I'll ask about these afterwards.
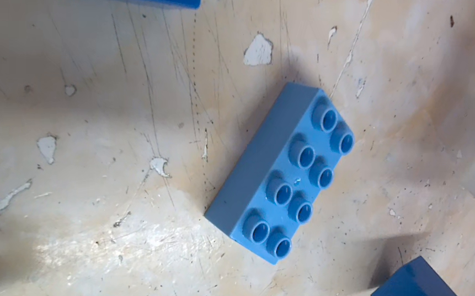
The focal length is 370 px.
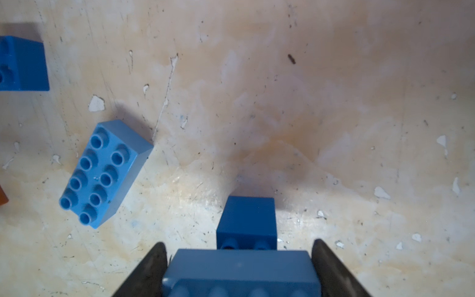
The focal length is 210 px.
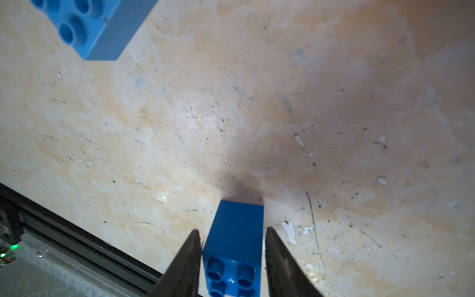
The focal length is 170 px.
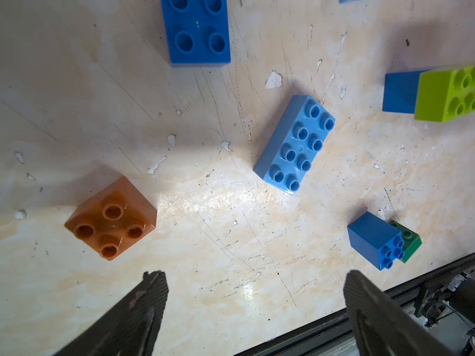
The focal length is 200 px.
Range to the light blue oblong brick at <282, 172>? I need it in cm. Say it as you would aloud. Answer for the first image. fourteen centimetres
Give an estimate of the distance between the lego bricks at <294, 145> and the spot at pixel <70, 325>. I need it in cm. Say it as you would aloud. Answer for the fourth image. nineteen centimetres
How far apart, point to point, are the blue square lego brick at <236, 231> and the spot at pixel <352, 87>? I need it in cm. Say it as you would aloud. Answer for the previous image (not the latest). nine centimetres
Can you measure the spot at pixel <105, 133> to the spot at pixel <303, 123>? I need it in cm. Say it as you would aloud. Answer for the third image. fourteen centimetres
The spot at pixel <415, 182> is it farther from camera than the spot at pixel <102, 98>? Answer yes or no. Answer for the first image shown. yes
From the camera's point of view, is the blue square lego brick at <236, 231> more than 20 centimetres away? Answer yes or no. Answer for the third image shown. no
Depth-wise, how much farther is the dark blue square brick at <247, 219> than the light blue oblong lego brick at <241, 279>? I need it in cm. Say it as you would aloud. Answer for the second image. four centimetres
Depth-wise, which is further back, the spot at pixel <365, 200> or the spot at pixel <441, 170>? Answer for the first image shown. the spot at pixel <441, 170>
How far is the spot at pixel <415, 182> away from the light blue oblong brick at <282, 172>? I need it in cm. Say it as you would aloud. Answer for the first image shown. fourteen centimetres
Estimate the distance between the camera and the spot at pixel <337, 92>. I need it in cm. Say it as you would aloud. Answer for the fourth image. sixteen centimetres
